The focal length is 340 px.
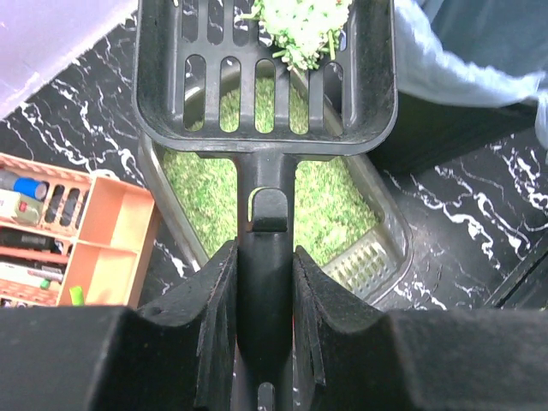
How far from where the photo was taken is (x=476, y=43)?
44.5 centimetres

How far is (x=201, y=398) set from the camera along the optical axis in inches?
2.85

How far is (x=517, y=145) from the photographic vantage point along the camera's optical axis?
0.51 meters

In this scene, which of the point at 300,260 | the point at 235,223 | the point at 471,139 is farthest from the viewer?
the point at 235,223

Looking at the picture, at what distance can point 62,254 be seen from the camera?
463mm

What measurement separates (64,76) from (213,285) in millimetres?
575

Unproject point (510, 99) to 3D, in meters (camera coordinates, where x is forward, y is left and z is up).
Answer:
(0.228, -0.167, 0.074)

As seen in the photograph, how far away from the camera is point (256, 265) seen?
0.12m

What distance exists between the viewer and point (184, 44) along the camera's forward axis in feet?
0.48

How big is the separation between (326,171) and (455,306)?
264 mm

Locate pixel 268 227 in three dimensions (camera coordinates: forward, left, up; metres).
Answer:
(0.118, 0.000, -0.007)

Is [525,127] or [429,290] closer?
[525,127]

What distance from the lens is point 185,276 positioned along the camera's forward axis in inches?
18.68

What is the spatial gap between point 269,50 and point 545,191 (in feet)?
1.79

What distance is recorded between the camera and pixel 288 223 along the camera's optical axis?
0.12 m

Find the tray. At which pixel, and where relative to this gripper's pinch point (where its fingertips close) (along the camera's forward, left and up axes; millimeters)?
(381, 248), offset (259, -140, -31)

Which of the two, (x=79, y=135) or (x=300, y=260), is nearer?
(x=300, y=260)

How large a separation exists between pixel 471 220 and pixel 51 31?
0.68 metres
